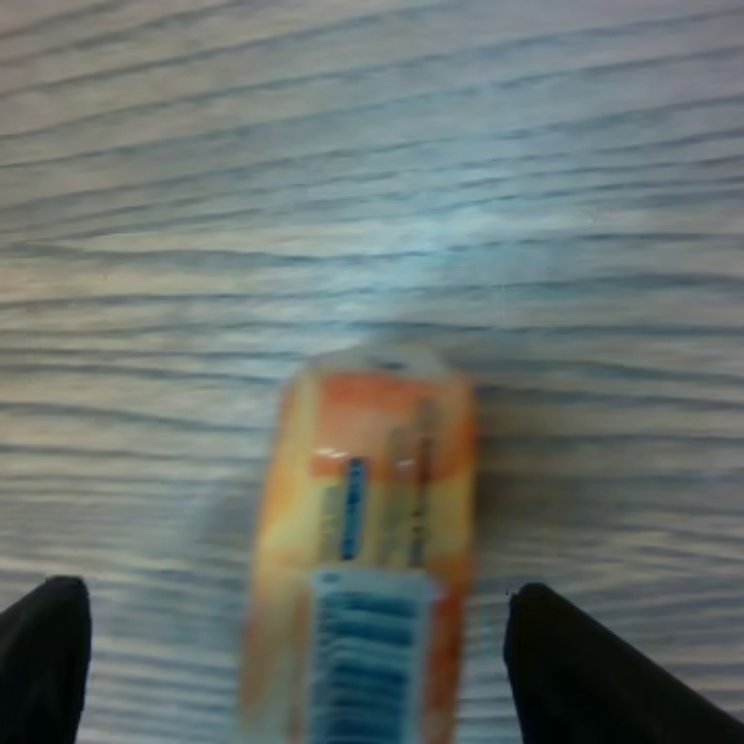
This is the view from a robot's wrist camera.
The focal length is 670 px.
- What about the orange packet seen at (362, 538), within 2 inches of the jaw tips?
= yes
